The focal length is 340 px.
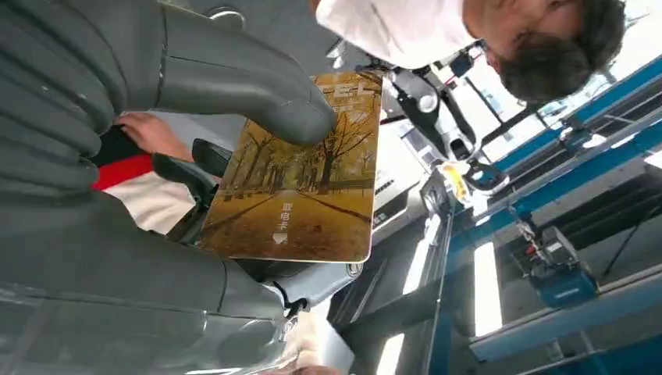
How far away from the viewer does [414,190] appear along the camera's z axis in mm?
7400

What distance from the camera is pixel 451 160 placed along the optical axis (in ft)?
5.77

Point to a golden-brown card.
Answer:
[304, 188]

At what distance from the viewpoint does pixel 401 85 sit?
65.98 inches

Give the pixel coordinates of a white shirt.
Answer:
[391, 26]
